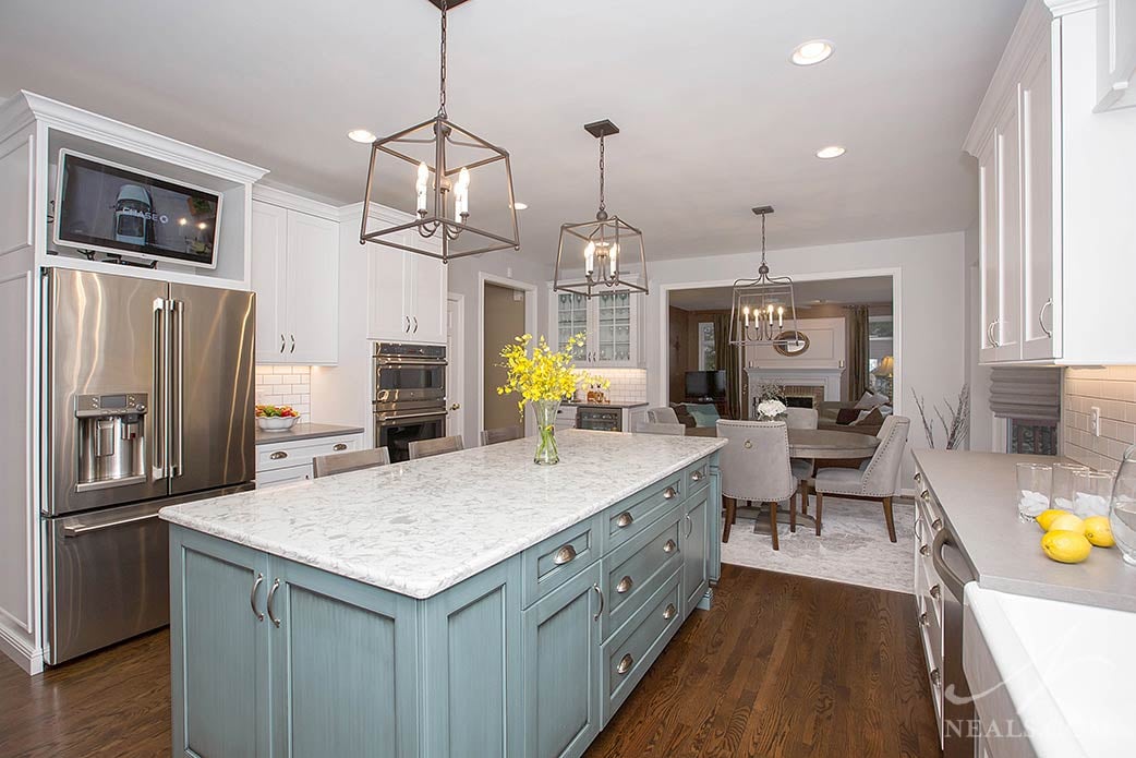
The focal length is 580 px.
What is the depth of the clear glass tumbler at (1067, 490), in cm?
171.1
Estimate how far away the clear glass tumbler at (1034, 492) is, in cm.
178.1
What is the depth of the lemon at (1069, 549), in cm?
134.0
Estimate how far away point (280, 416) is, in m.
3.965
